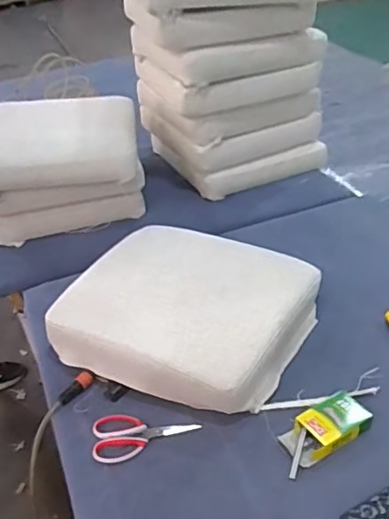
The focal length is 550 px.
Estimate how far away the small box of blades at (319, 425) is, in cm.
95.6
